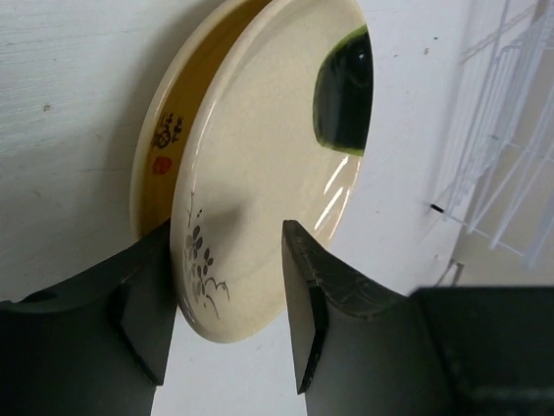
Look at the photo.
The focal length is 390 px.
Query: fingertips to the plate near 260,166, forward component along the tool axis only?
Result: 3.5 cm
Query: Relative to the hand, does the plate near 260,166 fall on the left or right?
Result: right
